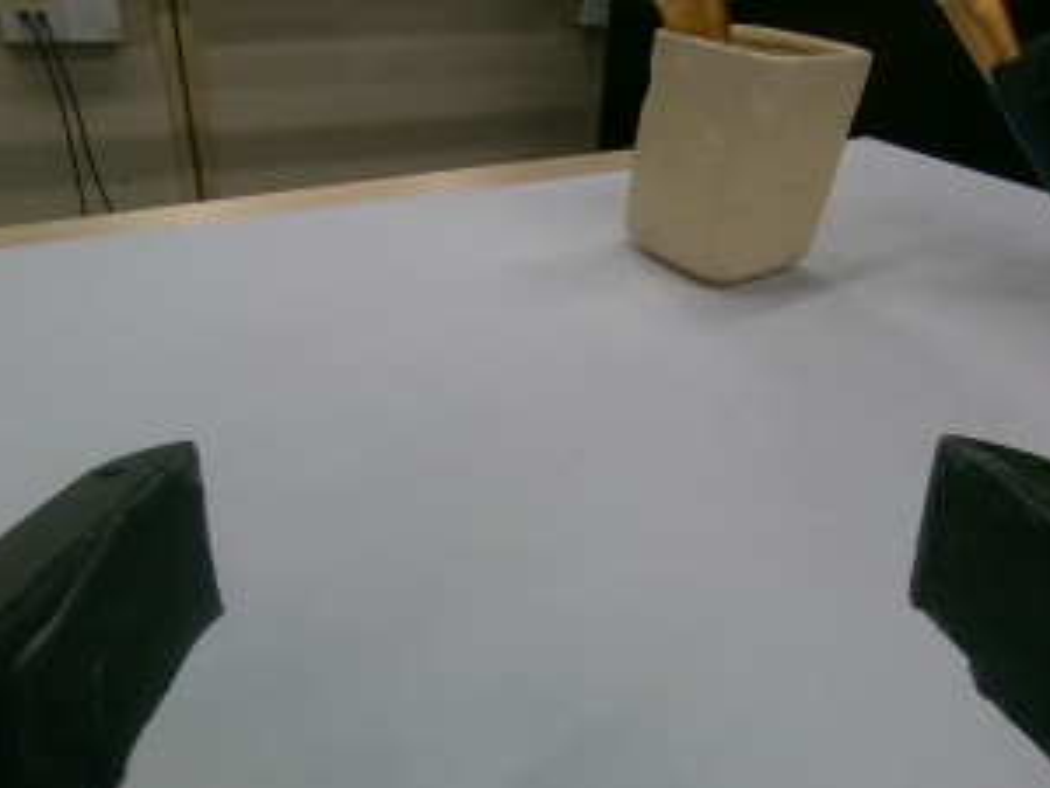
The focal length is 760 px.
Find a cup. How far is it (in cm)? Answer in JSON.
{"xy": [750, 103], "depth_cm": 33.0}
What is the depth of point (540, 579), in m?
0.215
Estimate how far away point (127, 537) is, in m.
0.074
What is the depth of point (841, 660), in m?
0.198
